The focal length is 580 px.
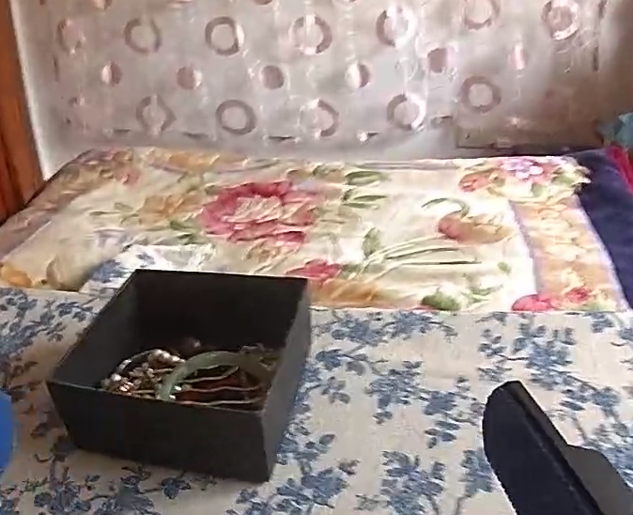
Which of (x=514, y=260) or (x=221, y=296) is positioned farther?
(x=514, y=260)

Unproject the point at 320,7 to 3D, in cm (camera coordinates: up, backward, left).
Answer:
(90.5, -196.7, -3.1)

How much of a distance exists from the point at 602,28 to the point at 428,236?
4.521 feet

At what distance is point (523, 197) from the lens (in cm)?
126.5

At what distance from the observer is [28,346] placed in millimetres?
413

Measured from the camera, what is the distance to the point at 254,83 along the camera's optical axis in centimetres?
212.6

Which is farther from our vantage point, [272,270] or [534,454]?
[272,270]

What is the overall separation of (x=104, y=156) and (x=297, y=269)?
769 millimetres

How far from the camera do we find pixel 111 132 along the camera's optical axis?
89.55 inches

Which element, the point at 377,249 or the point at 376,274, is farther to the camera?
the point at 377,249

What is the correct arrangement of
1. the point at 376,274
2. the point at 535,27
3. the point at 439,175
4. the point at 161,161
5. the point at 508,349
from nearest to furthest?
the point at 508,349
the point at 376,274
the point at 439,175
the point at 161,161
the point at 535,27

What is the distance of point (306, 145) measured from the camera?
2229 mm

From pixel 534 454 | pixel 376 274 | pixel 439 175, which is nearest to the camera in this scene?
pixel 534 454

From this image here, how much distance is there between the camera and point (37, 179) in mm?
2291

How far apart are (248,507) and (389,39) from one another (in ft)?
6.482

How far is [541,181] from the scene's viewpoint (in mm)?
1318

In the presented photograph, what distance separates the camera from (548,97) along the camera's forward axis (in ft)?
6.564

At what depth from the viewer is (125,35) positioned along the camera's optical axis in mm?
2070

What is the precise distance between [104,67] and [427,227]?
1608mm

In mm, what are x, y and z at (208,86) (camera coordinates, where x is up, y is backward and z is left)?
(661, -2150, 410)

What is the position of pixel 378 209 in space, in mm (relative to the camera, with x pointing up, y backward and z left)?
(105, -1259, -137)

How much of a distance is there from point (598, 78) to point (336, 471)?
2.099m

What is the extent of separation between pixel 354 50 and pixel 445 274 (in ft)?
4.260
